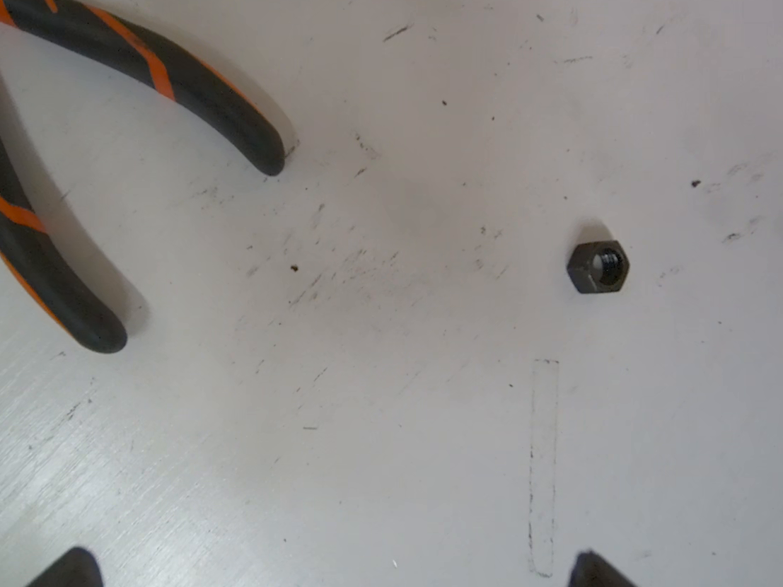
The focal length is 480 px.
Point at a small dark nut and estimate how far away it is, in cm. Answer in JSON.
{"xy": [598, 266], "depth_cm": 20.0}
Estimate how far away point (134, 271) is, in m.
0.172
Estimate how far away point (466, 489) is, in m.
0.200
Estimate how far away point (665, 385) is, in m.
0.220
